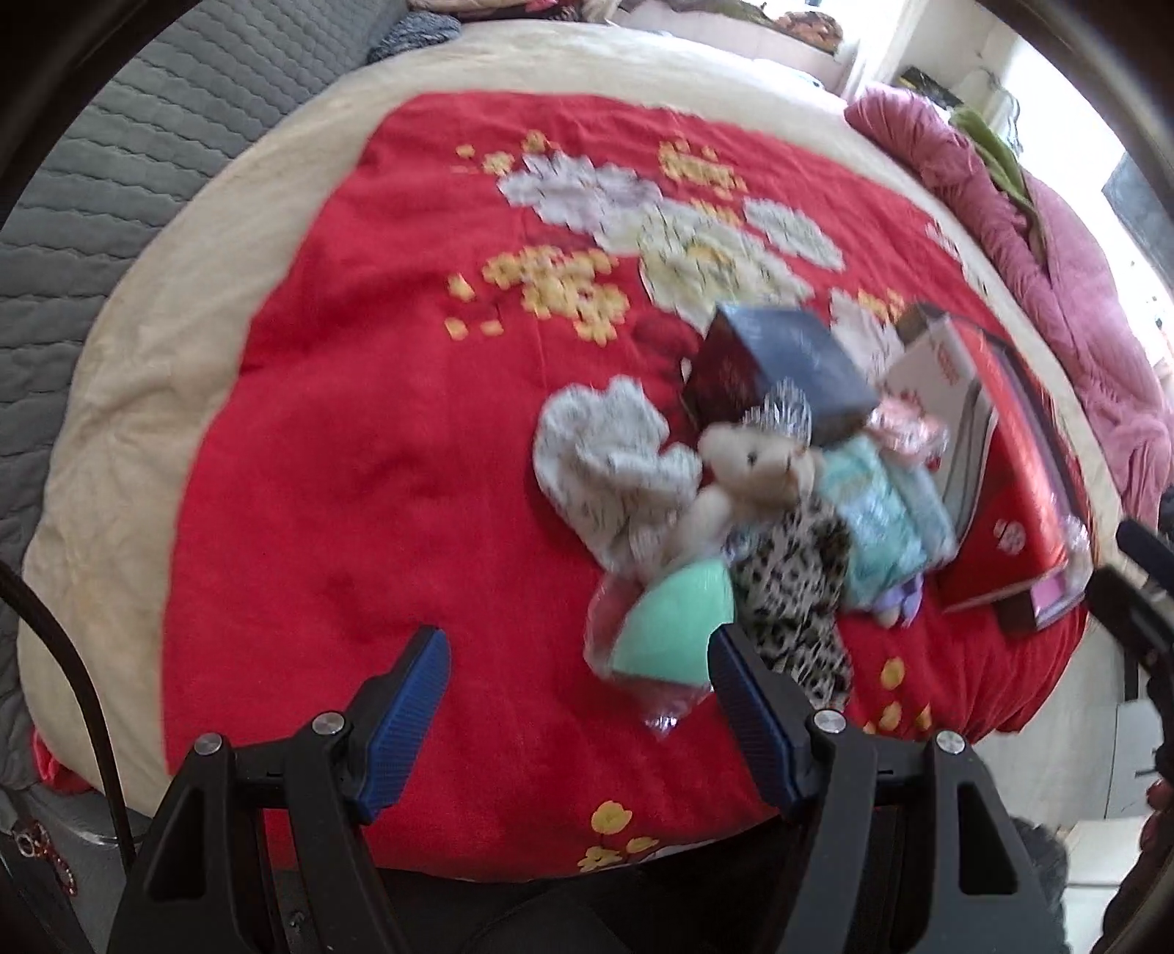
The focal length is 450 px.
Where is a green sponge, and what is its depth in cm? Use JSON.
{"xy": [670, 624], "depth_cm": 15.7}
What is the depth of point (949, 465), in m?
0.217
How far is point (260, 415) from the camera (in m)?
0.199
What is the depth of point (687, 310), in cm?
27.7
